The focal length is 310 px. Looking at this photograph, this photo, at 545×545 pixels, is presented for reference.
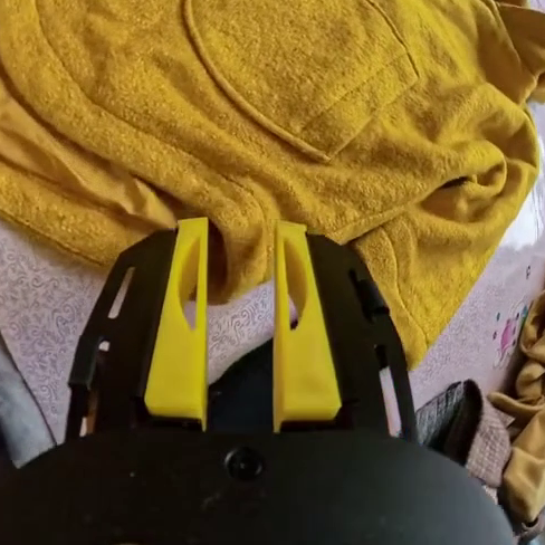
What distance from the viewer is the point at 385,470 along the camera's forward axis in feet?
0.167

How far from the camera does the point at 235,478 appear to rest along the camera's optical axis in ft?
0.158

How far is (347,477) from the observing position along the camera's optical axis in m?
0.050

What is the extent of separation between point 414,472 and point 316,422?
0.94 inches

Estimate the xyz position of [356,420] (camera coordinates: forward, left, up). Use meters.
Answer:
(0.064, -0.019, -0.032)

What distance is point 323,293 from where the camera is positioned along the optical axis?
9.1 cm

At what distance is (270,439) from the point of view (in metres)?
0.054

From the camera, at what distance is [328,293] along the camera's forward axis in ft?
0.297

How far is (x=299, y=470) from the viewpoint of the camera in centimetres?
5.0

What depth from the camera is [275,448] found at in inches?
2.07

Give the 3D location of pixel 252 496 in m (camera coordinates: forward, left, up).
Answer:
(0.046, 0.002, -0.038)

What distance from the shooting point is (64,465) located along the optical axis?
4.4cm

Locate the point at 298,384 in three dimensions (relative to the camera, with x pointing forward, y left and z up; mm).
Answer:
(70, -6, -26)
